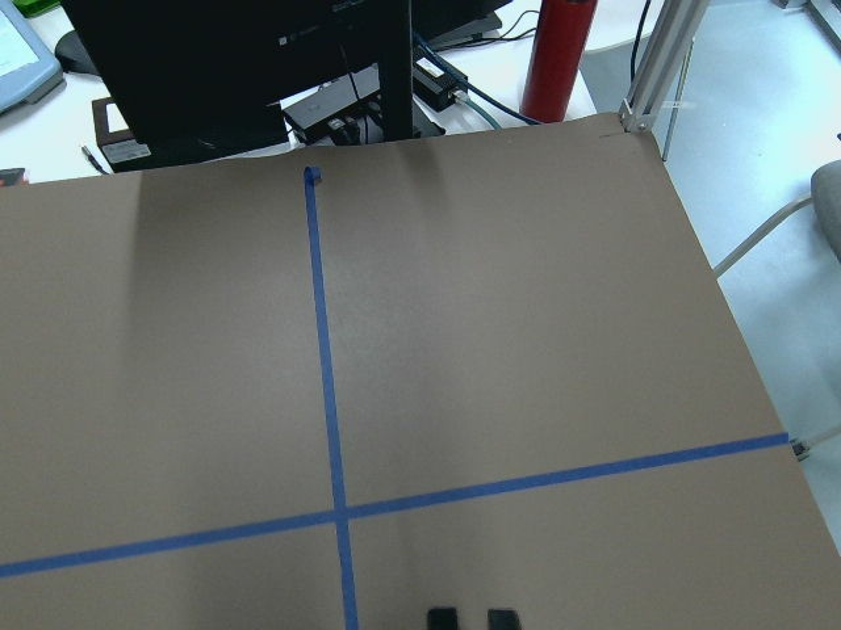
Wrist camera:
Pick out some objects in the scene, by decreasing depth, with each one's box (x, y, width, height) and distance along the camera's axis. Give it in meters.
gray plastic device: [0, 0, 63, 113], 0.837 m
black power adapter: [413, 47, 55, 65], 0.823 m
red cylinder: [520, 0, 77, 122], 0.709 m
black computer monitor: [62, 0, 448, 161], 0.613 m

